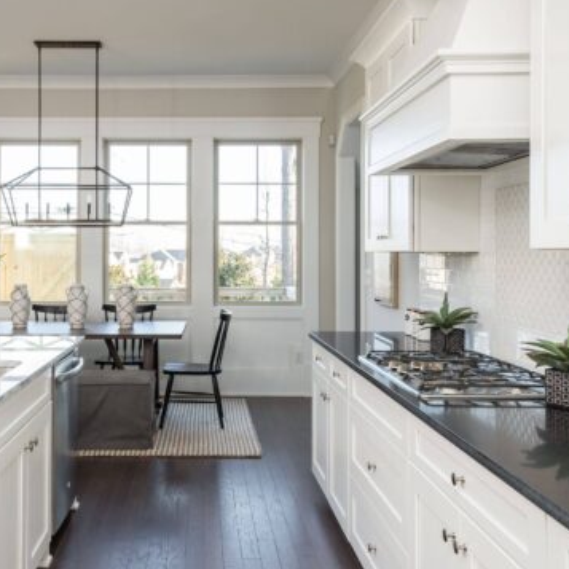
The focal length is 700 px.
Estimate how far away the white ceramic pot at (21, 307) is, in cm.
512.9
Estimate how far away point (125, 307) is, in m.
5.051
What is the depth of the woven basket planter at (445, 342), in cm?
305.9
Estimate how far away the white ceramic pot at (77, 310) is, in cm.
508.2
